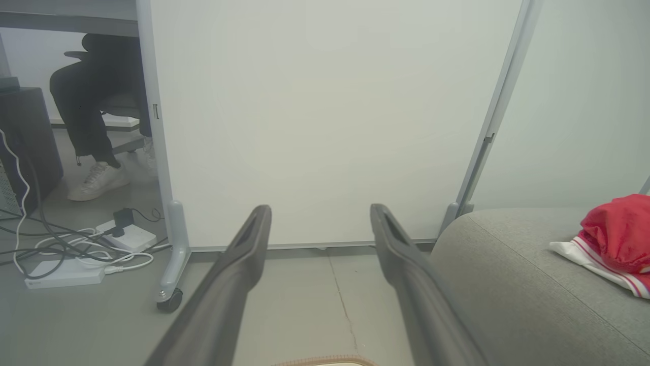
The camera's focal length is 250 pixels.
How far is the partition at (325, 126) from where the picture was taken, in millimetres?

About 698 millimetres from the camera.

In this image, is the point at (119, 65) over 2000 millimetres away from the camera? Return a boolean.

False

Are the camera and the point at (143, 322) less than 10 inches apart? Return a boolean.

False

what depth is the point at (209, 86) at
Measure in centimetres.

Maybe 58.6 centimetres.

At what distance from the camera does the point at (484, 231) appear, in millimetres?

556 millimetres or so.

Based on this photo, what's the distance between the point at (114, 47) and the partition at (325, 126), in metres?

0.975 metres or so.

